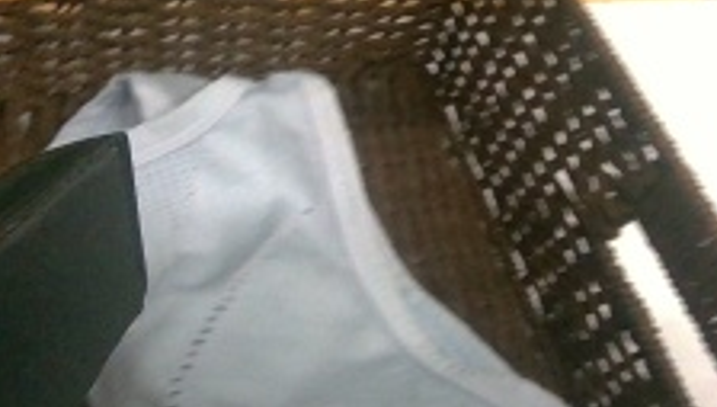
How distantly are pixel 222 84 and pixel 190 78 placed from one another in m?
0.038

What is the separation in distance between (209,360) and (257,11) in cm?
16.2

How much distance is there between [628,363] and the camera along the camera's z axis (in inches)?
9.73

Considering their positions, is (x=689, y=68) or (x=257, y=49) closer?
(x=257, y=49)

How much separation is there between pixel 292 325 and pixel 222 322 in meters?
0.024

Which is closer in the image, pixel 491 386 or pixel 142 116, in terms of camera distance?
pixel 491 386

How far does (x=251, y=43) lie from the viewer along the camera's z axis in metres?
0.316

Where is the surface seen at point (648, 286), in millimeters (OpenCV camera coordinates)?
(141, 40, 331)

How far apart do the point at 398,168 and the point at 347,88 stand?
0.052 metres

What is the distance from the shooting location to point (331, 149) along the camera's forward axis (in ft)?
0.909

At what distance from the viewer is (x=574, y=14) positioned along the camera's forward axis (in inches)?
9.67

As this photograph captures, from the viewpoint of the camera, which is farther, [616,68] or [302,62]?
[302,62]

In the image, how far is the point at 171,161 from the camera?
0.266 m

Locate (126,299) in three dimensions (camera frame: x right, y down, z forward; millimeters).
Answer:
(-28, 12, 90)

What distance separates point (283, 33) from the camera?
31.7cm

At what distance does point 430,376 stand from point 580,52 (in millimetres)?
125

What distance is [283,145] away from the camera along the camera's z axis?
0.280 metres

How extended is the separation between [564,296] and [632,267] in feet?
0.251

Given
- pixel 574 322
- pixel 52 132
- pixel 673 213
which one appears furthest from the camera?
pixel 52 132

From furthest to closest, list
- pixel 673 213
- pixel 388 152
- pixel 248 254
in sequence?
pixel 388 152 → pixel 248 254 → pixel 673 213

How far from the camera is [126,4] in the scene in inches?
10.91

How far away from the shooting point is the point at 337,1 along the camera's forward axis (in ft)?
1.020

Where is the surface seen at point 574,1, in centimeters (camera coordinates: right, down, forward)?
(8.0, -7.5, 24.6)
